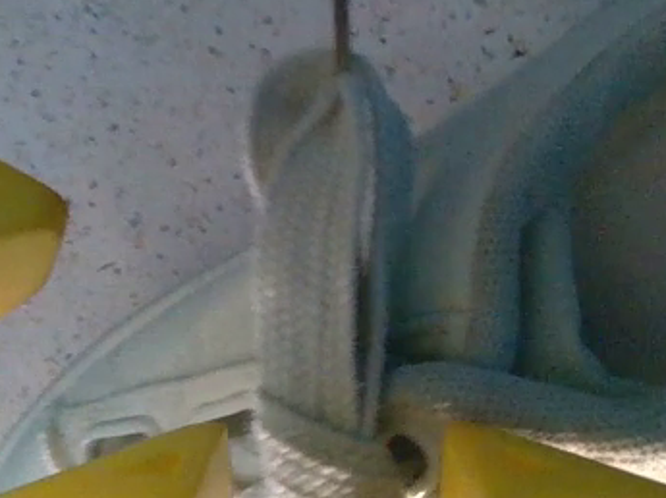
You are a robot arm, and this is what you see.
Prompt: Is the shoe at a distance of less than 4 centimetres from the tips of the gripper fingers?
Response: nope

